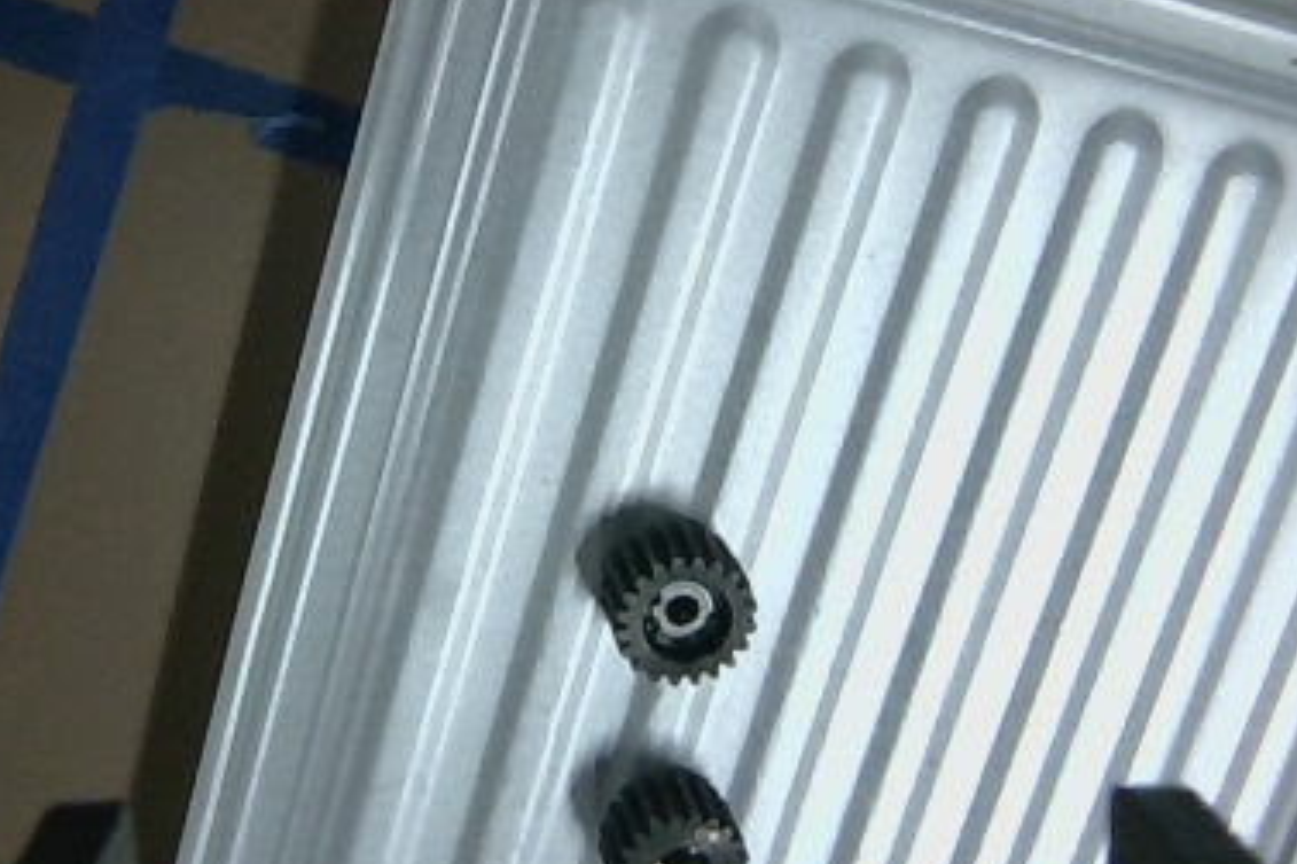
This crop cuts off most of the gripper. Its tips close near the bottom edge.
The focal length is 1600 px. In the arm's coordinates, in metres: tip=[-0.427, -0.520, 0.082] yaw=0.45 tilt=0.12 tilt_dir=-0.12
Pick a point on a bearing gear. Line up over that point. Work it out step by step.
Bearing gear: at (672, 848)
Going straight down, the gripper lands at: (514, 542)
Error right in the picture: about 0.022 m
Error up in the picture: about -0.046 m
Picture right, in the arm's axes = (cos(yaw), sin(yaw)) = (cos(0.45), sin(0.45)) = (0.900, 0.435)
Picture up, in the arm's axes = (-sin(yaw), cos(yaw)) = (-0.435, 0.900)
Move = error right * picture right + error up * picture up = 0.022 * (0.900, 0.435) + (-0.046) * (-0.435, 0.900) = (0.040, -0.032) m
New position = tip + move = (-0.427, -0.520) + (0.040, -0.032) = (-0.387, -0.552) m
Distance to move = sqrt(0.040^2 + (-0.032)^2) = 0.051 m
Lined up already (within 0.02 m)? 0.051 >= 0.02, so no
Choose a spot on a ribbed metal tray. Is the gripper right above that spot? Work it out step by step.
Ribbed metal tray: at (1061, 270)
Going straight down, the gripper lands at: (514, 542)
Error right in the picture: about 0.083 m
Error up in the picture: about 0.039 m
Picture right, in the arm's axes = (cos(yaw), sin(yaw)) = (cos(0.45), sin(0.45)) = (0.900, 0.435)
Picture up, in the arm's axes = (-sin(yaw), cos(yaw)) = (-0.435, 0.900)
Move = error right * picture right + error up * picture up = 0.083 * (0.900, 0.435) + 0.039 * (-0.435, 0.900) = (0.058, 0.071) m
New position = tip + move = (-0.427, -0.520) + (0.058, 0.071) = (-0.369, -0.449) m
Distance to move = sqrt(0.058^2 + 0.071^2) = 0.092 m
Lined up (within 0.02 m)? 0.092 >= 0.02, so no
